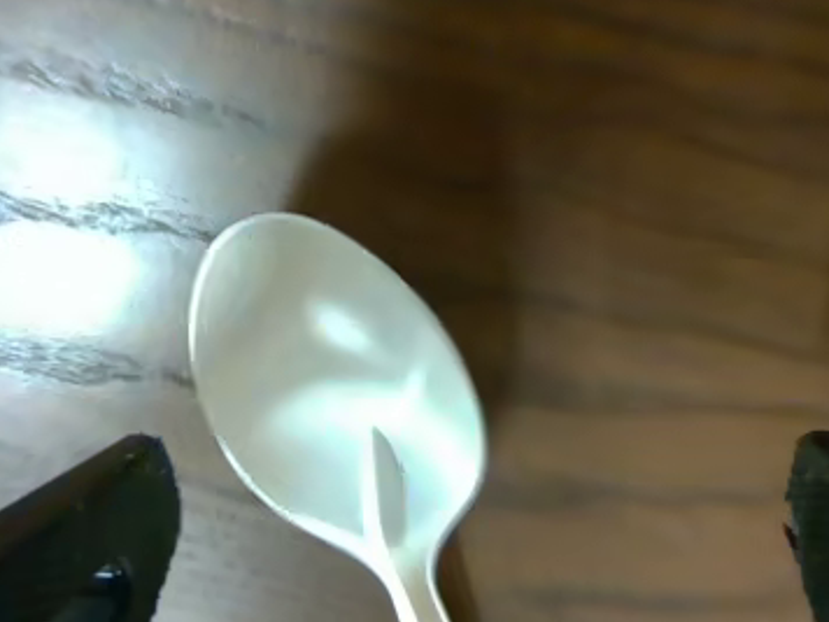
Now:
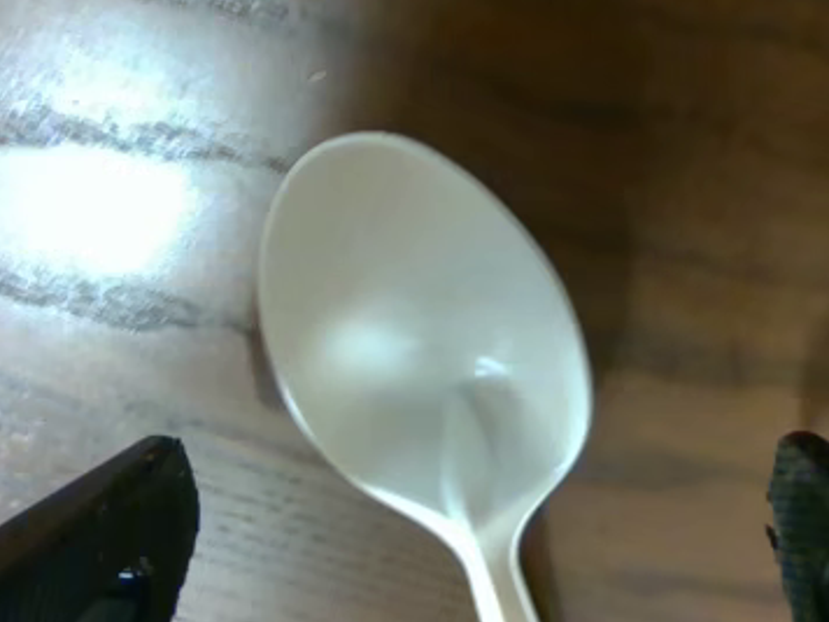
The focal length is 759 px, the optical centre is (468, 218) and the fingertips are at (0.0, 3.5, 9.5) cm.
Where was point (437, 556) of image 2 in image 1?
[362, 581]
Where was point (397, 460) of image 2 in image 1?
[320, 492]
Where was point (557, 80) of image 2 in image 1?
[438, 161]
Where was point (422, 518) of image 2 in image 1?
[346, 545]
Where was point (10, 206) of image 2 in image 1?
out of view
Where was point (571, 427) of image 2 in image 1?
[471, 456]
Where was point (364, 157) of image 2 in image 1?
[275, 232]
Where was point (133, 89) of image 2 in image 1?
[80, 175]
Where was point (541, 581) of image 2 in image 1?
[458, 600]
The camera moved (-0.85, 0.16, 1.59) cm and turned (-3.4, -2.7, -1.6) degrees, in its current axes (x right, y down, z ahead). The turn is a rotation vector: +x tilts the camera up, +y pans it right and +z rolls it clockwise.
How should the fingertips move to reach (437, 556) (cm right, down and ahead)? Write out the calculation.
Same point in image 1: (362, 581)
Lens distortion: small
Without the rotation = (362, 581) rotated by (3.4, 2.7, 1.6) degrees = (391, 523)
Disparity in x = 391 − 437 = -46 px
Pixels from centre = 391 − 468 = -77 px
Depth = (focal length × move right − pixels from centre × move ahead) / disparity = (759 × (-0.85) − (-77) × 1.59) / (-46) = (-645.15 − (-122.43)) / (-46) = -522.72 / (-46) = 11.4 cm
Right of the camera = (x − centre x) × depth / focal length = (437 − 468) × 11.4 / 759 = -0.5 cm
Down from the camera = (y − centre y) × depth / focal length = (556 − 218) × 11.4 / 759 = 5.1 cm
Offset = (right, down, depth) − fingertips = (-0.5, 5.1, 11.4) − (0.0, 3.5, 9.5) = (-0.5, 1.6, 1.9) cm
Would the fingertips close on that exact spot? no
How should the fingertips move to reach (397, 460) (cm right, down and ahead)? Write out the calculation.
Same point in image 1: (320, 492)
Lens distortion: small
Without the rotation = (320, 492) rotated by (3.4, 2.7, 1.6) degrees = (353, 437)
Disparity in x = 353 − 397 = -44 px
Pixels from centre = 353 − 468 = -115 px
Depth = (focal length × move right − pixels from centre × move ahead) / disparity = (759 × (-0.85) − (-115) × 1.59) / (-44) = (-645.15 − (-182.85)) / (-44) = -462.3 / (-44) = 10.5 cm
Right of the camera = (x − centre x) × depth / focal length = (397 − 468) × 10.5 / 759 = -1.0 cm
Down from the camera = (y − centre y) × depth / focal length = (460 − 218) × 10.5 / 759 = 3.3 cm
Offset = (right, down, depth) − fingertips = (-1.0, 3.3, 10.5) − (0.0, 3.5, 9.5) = (-1.0, -0.2, 1.0) cm
Would the fingertips close on that exact spot? maybe
